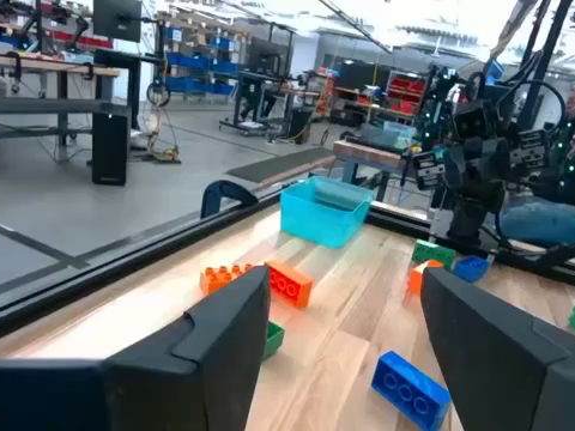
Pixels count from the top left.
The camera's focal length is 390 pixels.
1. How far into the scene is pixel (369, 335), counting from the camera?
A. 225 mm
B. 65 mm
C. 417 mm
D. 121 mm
C
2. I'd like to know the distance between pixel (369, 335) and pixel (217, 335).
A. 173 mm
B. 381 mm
B
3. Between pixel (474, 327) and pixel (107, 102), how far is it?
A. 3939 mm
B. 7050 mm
A
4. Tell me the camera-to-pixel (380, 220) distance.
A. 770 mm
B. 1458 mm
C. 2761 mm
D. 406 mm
A
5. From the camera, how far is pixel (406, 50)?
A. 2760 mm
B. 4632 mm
B
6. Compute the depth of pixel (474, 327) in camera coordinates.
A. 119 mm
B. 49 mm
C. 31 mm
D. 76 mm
D
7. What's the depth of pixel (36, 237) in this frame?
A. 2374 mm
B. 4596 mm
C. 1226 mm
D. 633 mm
A
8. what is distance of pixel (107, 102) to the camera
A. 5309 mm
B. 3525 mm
B
